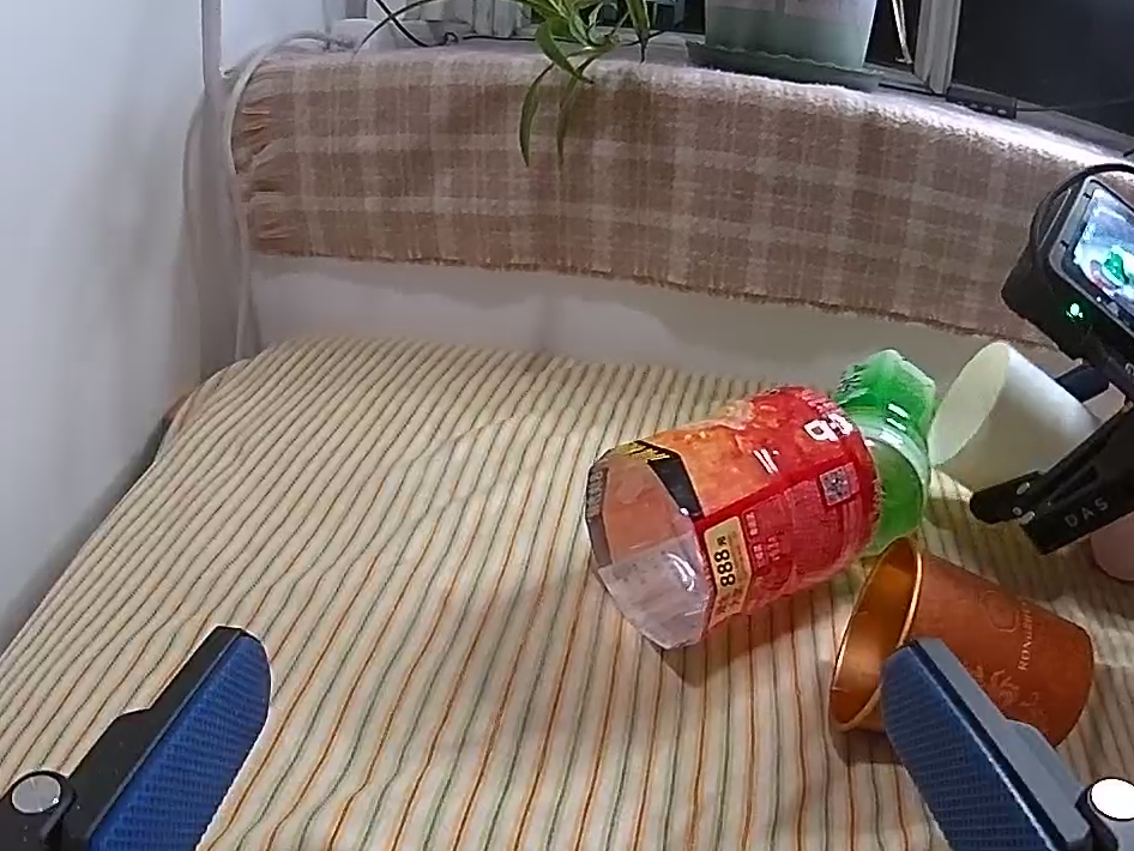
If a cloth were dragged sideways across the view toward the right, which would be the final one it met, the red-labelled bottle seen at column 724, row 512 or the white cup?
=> the white cup
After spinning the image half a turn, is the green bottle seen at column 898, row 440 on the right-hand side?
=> no
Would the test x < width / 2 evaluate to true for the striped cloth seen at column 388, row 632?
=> yes
